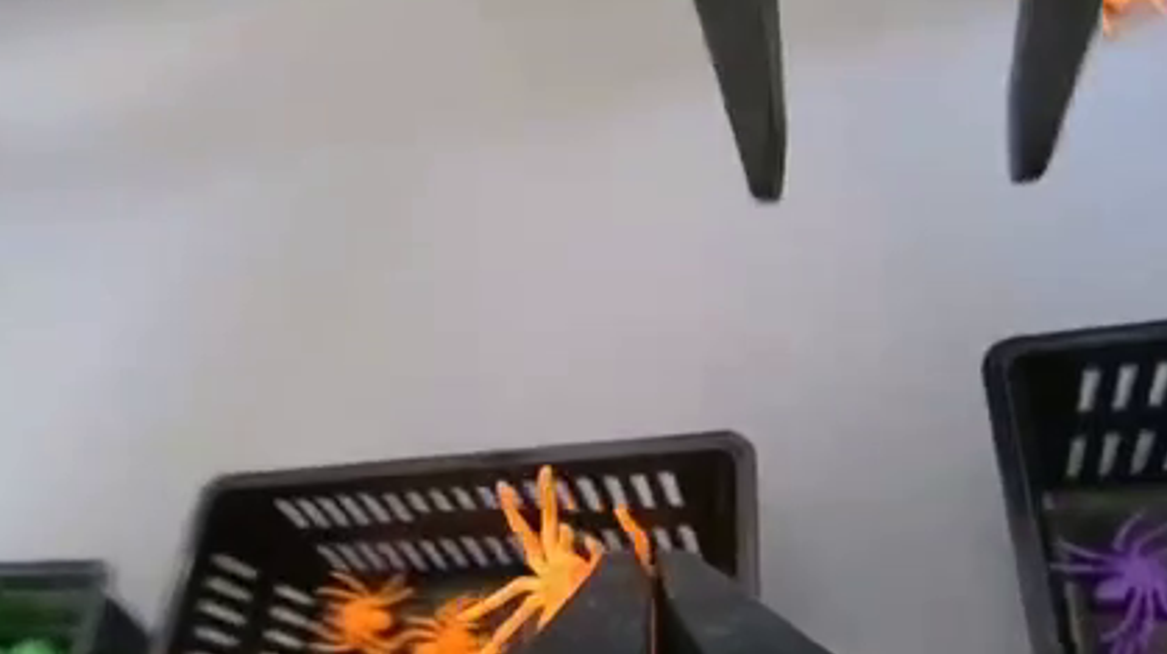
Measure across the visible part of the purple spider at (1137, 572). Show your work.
Actual size ≈ 2.3 cm
Opposite edges: (1120, 529), (1157, 622)
Size in the image = √((1157 − 1120)² + (622 − 529)²) = 100 px
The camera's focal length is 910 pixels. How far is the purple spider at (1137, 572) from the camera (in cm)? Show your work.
Distance = focal length × actual size ÷ size in the image = 910 × 2.3 ÷ 100 = 20.9 cm
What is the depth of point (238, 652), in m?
0.248
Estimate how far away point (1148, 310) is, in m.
0.249
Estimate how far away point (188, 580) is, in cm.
23.8
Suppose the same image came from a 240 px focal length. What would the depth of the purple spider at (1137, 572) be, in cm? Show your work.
Distance = focal length × actual size ÷ size in the image = 240 × 2.3 ÷ 100 = 5.5 cm
